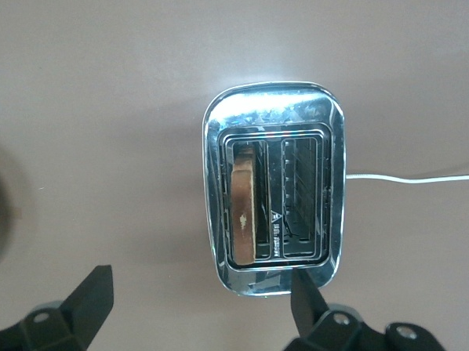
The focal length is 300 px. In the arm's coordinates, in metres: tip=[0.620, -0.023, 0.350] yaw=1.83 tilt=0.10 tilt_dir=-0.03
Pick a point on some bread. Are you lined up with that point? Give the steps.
Bread: pixel (245, 211)
Where the gripper would land: (218, 185)
Error right in the image ≈ 0.027 m
Error up in the image ≈ -0.011 m
Image right, in the arm's axes = (cos(yaw), sin(yaw)) = (cos(1.83), sin(1.83)) = (-0.256, 0.967)
Image up, in the arm's axes = (-sin(yaw), cos(yaw)) = (-0.967, -0.256)
Move = error right × image right + error up × image up = 0.027 × (-0.256, 0.967) + (-0.011) × (-0.967, -0.256) = (0.004, 0.029) m
New position = tip + move = (0.620, -0.023) + (0.004, 0.029) = (0.624, 0.006) m
Distance to move = √(0.004² + 0.029²) = 0.029 m
Lined up (within 0.02 m)? 0.029 ≥ 0.02, so no
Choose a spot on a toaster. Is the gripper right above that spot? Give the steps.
Toaster: pixel (274, 116)
Where the gripper would land: (218, 185)
Error right in the image ≈ 0.059 m
Error up in the image ≈ 0.075 m
Image right, in the arm's axes = (cos(yaw), sin(yaw)) = (cos(1.83), sin(1.83)) = (-0.256, 0.967)
Image up, in the arm's axes = (-sin(yaw), cos(yaw)) = (-0.967, -0.256)
Move = error right × image right + error up × image up = 0.059 × (-0.256, 0.967) + 0.075 × (-0.967, -0.256) = (-0.088, 0.038) m
New position = tip + move = (0.620, -0.023) + (-0.088, 0.038) = (0.532, 0.015) m
Distance to move = √((-0.088)² + 0.038²) = 0.096 m
Lined up (within 0.02 m)? 0.096 ≥ 0.02, so no
